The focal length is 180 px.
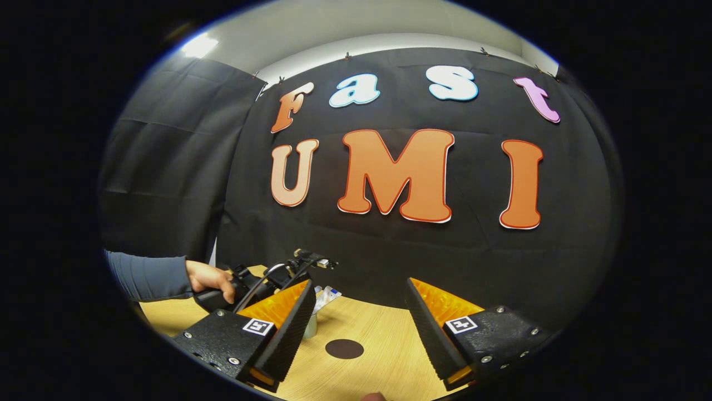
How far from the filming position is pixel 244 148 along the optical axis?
2.666 feet

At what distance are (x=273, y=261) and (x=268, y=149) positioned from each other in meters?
0.65

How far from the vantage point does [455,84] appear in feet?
1.32

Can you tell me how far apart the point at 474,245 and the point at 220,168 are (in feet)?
3.95

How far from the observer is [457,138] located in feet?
1.38

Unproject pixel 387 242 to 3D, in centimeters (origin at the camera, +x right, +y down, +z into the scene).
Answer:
(8.9, 13.0, 53.0)

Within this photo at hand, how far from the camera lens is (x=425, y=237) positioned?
0.48 meters

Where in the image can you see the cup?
(310, 326)

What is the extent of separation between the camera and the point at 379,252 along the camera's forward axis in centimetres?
54.2

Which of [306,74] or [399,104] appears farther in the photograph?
[306,74]

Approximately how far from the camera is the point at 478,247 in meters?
0.41

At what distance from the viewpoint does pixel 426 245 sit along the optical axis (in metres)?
0.48

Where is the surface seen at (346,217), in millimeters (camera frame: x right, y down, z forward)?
(-41, 47, 591)

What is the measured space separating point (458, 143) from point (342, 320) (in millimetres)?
696

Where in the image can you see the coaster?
(344, 348)

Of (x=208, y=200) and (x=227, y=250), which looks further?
(x=227, y=250)

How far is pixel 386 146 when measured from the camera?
0.52 metres

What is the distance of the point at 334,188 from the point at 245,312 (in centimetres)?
55.3

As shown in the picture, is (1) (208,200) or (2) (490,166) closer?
(2) (490,166)

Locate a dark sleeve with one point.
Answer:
(147,275)
